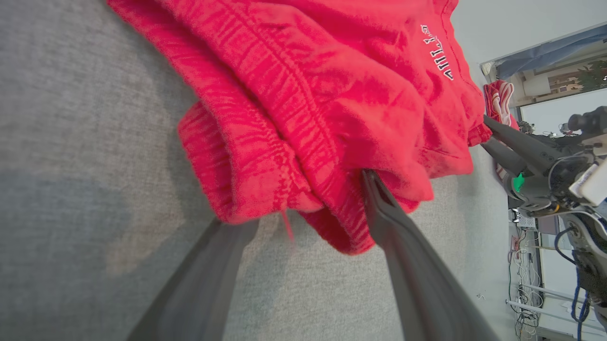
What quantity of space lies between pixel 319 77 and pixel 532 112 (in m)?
4.160

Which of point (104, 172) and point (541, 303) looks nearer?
point (104, 172)

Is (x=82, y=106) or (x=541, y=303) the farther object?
(x=541, y=303)

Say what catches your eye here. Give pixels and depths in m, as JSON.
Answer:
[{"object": "waistband", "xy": [246, 157], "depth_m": 0.070}]

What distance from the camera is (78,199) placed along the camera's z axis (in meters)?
0.068

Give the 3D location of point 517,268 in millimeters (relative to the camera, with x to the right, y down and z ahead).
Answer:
(1980, 975, 2025)

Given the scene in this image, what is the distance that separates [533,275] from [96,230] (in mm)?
3693

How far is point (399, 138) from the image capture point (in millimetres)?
94

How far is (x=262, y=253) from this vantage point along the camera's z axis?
0.350ft

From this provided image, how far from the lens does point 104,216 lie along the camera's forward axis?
0.072m

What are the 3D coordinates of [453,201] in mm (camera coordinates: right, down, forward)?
(166, 42, 252)

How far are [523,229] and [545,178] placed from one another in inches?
117.29

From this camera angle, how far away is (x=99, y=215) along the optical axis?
71 millimetres

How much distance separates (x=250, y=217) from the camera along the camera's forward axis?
7.3 centimetres

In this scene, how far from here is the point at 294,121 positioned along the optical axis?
8.1 cm

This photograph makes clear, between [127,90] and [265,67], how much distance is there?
1.88 inches

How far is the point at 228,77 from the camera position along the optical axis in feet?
0.253

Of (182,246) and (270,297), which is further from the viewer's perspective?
(270,297)
